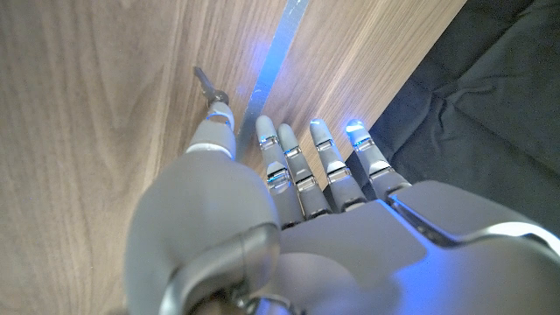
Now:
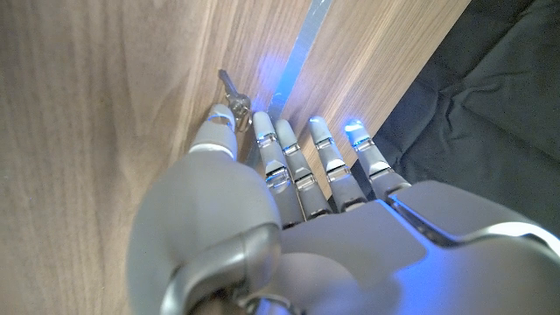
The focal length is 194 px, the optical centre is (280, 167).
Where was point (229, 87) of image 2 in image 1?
[205, 84]
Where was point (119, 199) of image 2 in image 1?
[102, 186]
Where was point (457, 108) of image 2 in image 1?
[449, 109]
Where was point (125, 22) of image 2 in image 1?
[95, 21]
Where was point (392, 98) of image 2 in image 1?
[384, 96]
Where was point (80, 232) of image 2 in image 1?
[66, 215]
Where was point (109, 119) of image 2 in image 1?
[86, 111]
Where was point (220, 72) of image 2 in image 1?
[195, 69]
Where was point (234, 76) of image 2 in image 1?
[209, 73]
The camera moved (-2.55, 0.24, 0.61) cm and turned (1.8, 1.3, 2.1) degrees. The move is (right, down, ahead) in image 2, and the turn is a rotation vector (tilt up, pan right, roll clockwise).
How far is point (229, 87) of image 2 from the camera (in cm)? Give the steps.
In image 1: (205, 84)
Lens distortion: small, but non-square pixels can throw off triangulation
Depth ≈ 14.4 cm
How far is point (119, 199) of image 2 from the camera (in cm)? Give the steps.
In image 1: (102, 186)
Lens distortion: small
Without the rotation = (102, 186) rotated by (-1.8, -1.3, -2.1) degrees = (94, 199)
Disparity in x = 94 - 119 = -25 px
Pixels from centre = 94 - 280 = -186 px
Depth = (focal length * move right - pixels from centre * move ahead) / disparity = (194 * (-2.55) - (-186) * 0.61) / (-25) = (-494.7 - (-113.46)) / (-25) = -381.24 / (-25) = 15.2 cm
